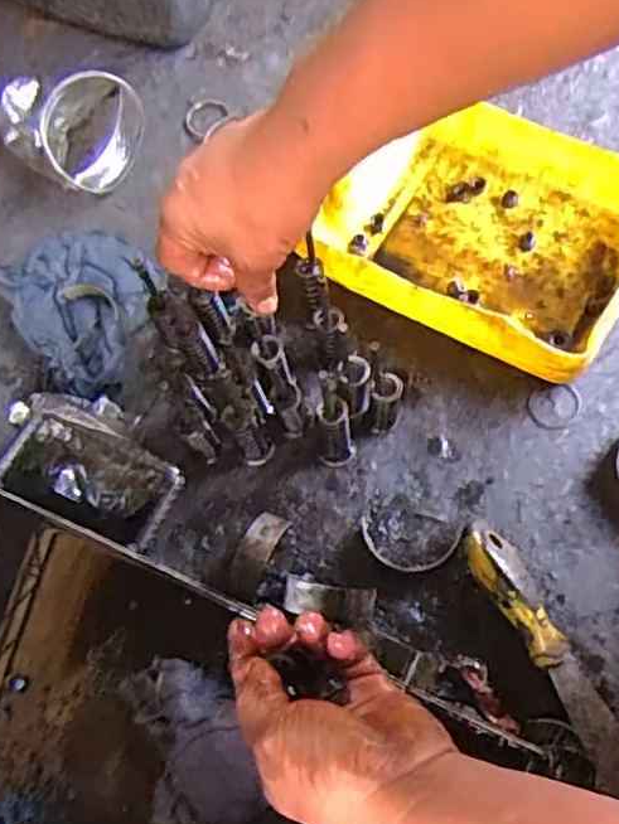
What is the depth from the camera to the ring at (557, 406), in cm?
57.3
